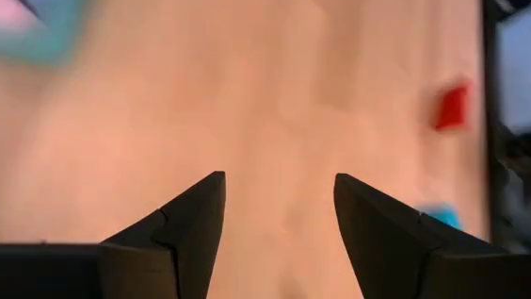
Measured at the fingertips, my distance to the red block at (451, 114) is 33 centimeters.
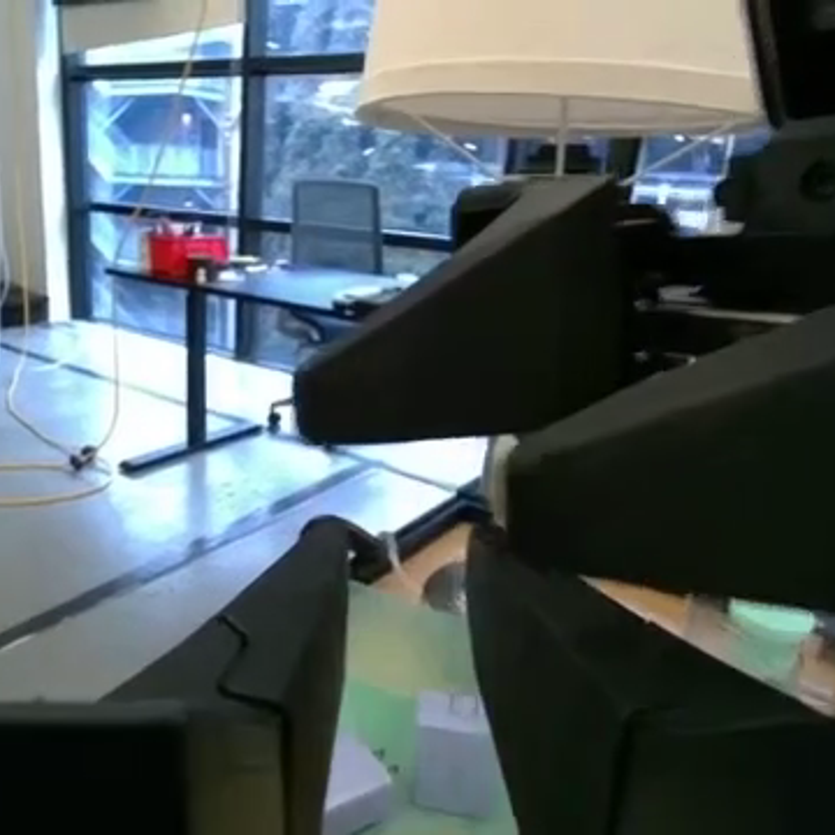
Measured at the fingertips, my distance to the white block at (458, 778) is 34 centimeters.
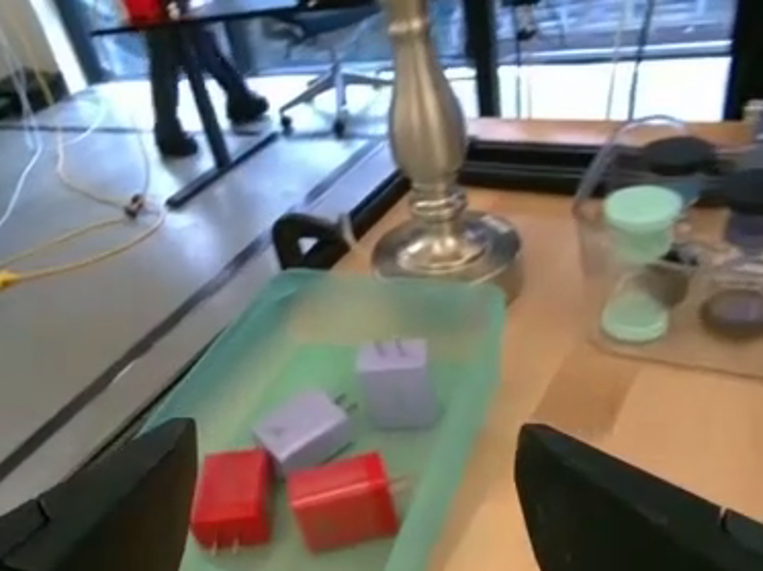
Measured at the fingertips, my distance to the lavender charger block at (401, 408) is 34 centimeters.
